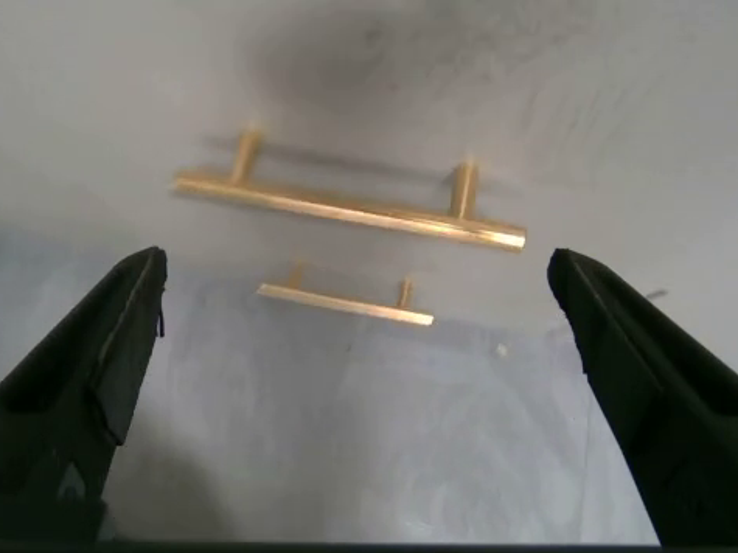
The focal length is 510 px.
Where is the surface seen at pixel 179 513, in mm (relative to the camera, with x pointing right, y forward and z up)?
(-222, 579, -277)

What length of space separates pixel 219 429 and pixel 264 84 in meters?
0.506

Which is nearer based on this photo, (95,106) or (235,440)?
(95,106)

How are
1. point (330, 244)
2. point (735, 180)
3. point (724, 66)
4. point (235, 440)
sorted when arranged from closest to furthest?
1. point (724, 66)
2. point (735, 180)
3. point (330, 244)
4. point (235, 440)

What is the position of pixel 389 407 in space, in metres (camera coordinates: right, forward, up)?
(0.023, 0.629, -0.160)

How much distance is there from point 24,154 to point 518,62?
0.283 m

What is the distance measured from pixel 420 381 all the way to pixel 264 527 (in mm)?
250

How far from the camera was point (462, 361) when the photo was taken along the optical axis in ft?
2.134

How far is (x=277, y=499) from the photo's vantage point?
0.589 metres

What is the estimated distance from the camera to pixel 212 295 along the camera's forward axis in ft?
2.101

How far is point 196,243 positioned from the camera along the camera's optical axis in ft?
1.388

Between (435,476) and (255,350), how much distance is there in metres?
0.263

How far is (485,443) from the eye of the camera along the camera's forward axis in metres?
0.630

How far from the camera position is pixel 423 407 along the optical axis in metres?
0.633

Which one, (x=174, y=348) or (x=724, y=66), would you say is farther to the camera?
(x=174, y=348)

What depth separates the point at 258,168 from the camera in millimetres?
255

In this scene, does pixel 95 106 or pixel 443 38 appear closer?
pixel 443 38

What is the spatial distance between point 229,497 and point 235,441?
0.206 ft

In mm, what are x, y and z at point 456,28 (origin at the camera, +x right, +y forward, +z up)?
(25, 149, 72)

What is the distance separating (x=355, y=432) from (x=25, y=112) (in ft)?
1.603

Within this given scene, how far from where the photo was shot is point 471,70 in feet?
0.543

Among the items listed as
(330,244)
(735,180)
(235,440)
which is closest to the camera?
(735,180)

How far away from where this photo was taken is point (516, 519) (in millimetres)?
607
